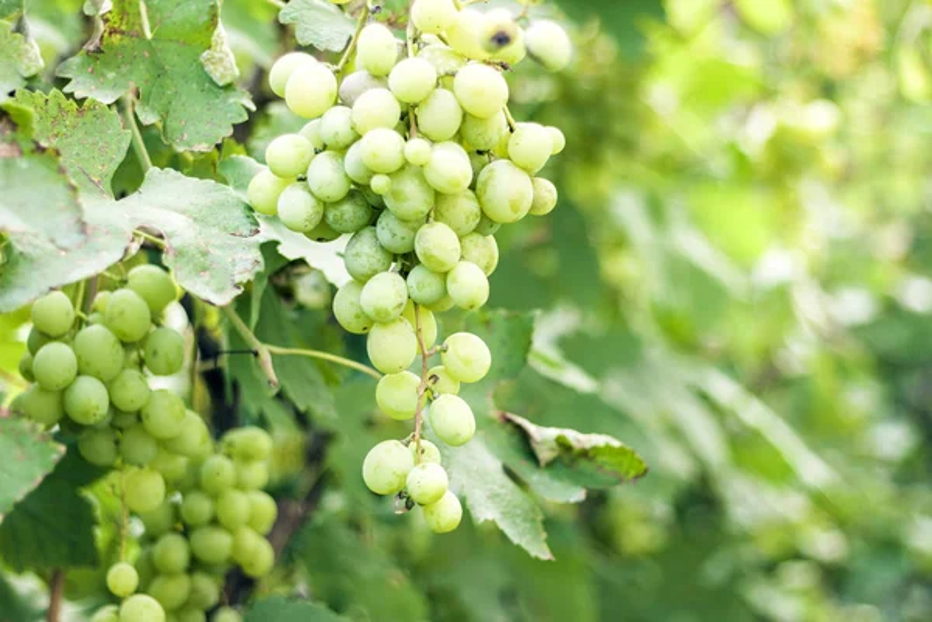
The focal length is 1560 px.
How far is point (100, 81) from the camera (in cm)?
55.2
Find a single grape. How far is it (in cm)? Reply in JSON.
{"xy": [392, 345], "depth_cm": 49.3}
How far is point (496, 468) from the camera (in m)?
0.612
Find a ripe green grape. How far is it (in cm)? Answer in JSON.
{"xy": [505, 192], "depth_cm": 49.3}
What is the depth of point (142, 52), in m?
0.560
